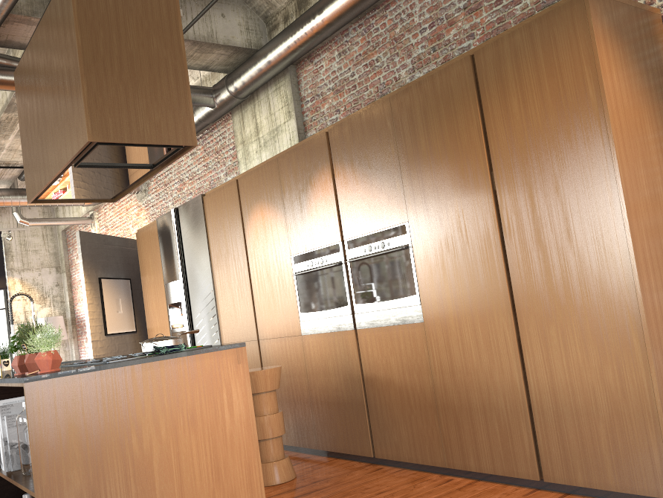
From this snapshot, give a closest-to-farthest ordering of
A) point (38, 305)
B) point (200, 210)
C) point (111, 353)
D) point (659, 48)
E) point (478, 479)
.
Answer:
point (659, 48)
point (478, 479)
point (200, 210)
point (111, 353)
point (38, 305)

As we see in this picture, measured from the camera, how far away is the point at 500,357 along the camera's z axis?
4.49m

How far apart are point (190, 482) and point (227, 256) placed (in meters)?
4.18

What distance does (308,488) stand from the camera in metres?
5.26

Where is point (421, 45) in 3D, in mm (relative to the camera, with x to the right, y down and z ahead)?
(852, -1918, 6222)

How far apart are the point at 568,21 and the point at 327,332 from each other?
340cm

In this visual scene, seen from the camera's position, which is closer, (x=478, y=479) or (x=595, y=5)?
(x=595, y=5)

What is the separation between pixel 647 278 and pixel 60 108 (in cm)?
367

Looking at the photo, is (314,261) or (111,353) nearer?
(314,261)

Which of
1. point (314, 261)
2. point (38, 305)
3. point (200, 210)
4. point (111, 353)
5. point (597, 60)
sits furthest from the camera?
point (38, 305)

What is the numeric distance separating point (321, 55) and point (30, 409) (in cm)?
535

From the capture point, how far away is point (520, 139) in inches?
168

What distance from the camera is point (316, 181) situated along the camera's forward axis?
6154mm

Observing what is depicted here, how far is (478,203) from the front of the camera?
180 inches

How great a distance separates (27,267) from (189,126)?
547 inches

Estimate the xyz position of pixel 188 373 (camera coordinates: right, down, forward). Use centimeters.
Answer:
(-82, 71, 380)

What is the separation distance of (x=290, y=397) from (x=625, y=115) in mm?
4285

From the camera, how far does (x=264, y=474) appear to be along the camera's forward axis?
555cm

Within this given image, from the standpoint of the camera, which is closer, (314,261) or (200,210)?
(314,261)

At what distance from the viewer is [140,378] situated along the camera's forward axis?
3.64 metres

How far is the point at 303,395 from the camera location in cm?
654

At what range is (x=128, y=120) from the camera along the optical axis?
3911 mm

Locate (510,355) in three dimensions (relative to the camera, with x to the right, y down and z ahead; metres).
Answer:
(1.21, 0.72, 4.43)
